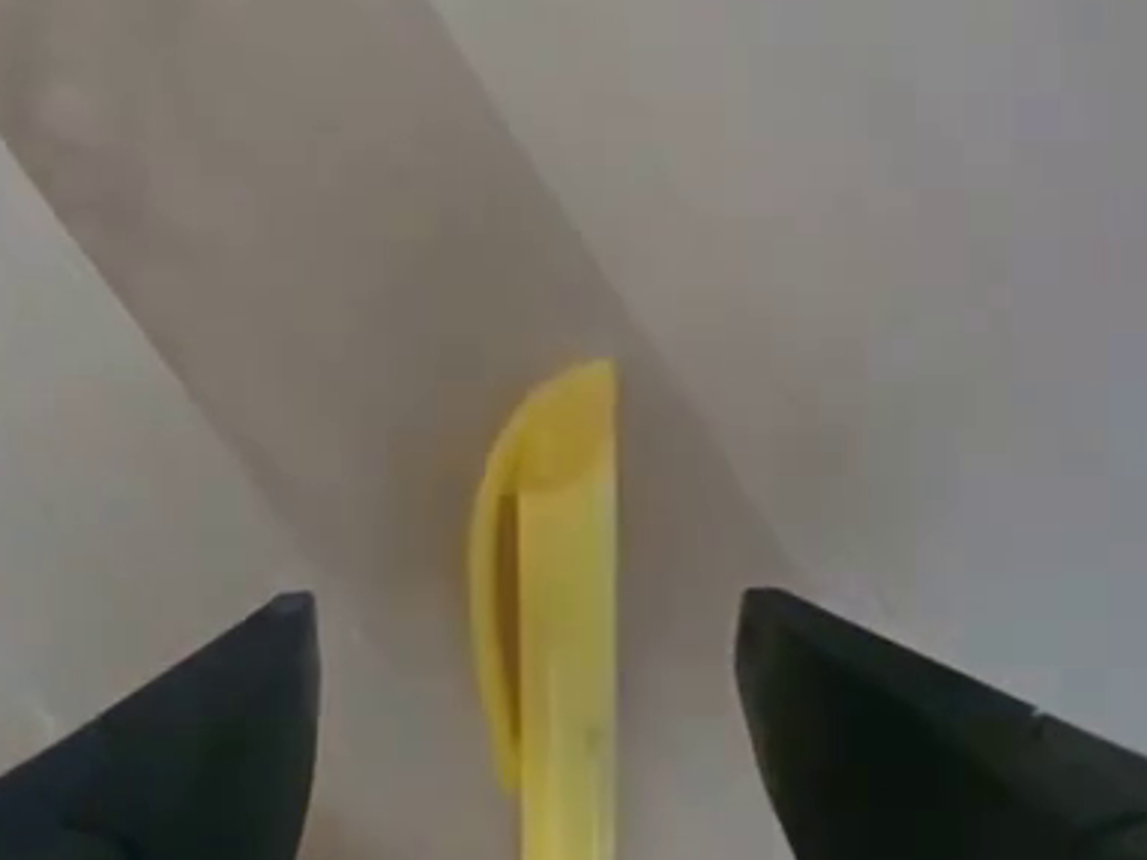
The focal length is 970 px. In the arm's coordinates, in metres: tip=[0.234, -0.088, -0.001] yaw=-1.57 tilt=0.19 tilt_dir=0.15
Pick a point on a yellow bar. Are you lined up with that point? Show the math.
Yellow bar: at (549, 654)
Going straight down, the gripper lands at: (523, 624)
Gap right in the picture ~ 0.003 m
Gap up in the picture ~ -0.003 m
Picture right, in the arm's axes = (cos(yaw), sin(yaw)) = (cos(-1.57), sin(-1.57)) = (0.001, -1.000)
Picture up, in the arm's axes = (-sin(yaw), cos(yaw)) = (1.000, 0.001)
Move = gap right * picture right + gap up * picture up = 0.003 * (0.001, -1.000) + (-0.003) * (1.000, 0.001) = (-0.003, -0.003) m
New position = tip + move = (0.234, -0.088) + (-0.003, -0.003) = (0.231, -0.091) m
Length of the move = sqrt((-0.003)**2 + (-0.003)**2) = 0.004 m
Lined up (within 0.02 m)? 0.004 < 0.02, so yes
